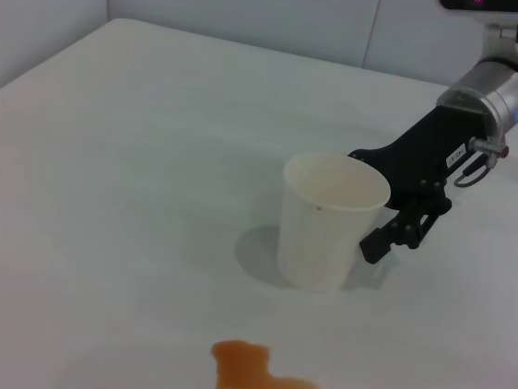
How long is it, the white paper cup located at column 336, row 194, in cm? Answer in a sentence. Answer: From one end to the other, the white paper cup located at column 336, row 194 is roughly 9.7 cm.
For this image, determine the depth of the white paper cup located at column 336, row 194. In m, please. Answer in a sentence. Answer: From the lens, the white paper cup located at column 336, row 194 is about 0.404 m away.
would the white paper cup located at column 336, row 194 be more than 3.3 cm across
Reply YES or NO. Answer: YES
